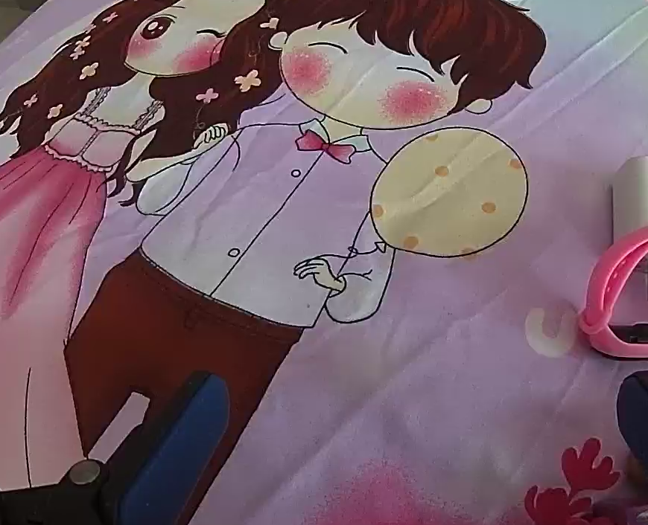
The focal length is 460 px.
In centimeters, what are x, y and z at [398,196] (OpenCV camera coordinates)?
(2.9, -2.6, 17.9)

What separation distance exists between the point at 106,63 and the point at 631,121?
29.4 cm

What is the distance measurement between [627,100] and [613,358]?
5.55 inches

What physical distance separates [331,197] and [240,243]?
40 millimetres

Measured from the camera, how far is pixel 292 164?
0.191m

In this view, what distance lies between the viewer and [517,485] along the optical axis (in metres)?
0.125

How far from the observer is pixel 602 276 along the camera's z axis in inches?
5.15

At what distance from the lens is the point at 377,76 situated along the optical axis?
0.206 meters

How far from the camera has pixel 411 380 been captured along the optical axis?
145 millimetres

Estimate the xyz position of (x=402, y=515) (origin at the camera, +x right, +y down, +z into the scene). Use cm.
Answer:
(2.1, 7.9, 12.6)

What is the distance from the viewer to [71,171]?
20.2cm

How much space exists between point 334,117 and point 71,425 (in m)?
0.171

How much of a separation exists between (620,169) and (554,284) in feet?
0.196

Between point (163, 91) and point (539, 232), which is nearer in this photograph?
point (539, 232)

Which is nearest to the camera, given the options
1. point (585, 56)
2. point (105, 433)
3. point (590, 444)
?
point (590, 444)

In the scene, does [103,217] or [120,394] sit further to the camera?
[103,217]

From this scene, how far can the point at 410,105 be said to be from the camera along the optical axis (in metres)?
0.197

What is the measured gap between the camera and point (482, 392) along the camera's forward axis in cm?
14.1

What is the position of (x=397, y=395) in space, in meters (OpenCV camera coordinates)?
(0.023, 0.044, 0.144)

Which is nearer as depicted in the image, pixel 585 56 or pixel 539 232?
pixel 539 232

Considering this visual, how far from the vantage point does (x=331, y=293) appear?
16.3 cm

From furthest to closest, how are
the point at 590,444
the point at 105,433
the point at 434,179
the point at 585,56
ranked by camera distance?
the point at 585,56
the point at 434,179
the point at 105,433
the point at 590,444

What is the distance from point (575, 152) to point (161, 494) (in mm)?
199
